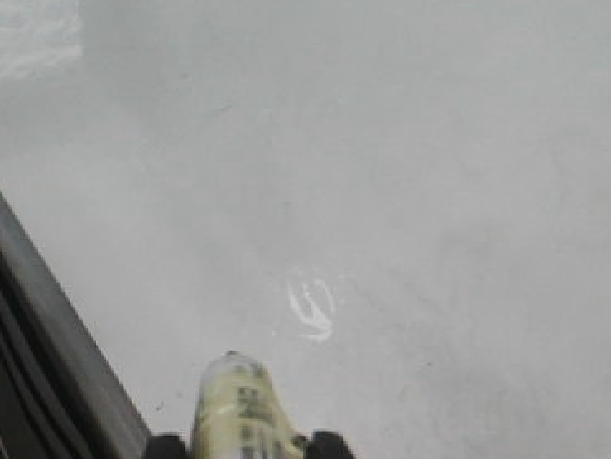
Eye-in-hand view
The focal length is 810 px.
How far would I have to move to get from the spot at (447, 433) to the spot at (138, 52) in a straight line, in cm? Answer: approx. 28.6 cm
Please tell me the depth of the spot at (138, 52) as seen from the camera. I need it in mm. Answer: approx. 467 mm
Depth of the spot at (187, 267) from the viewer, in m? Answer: approx. 0.385 m
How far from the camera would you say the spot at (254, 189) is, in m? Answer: approx. 0.384 m
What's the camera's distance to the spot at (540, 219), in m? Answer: approx. 0.309 m
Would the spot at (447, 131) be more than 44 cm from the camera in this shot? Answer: no
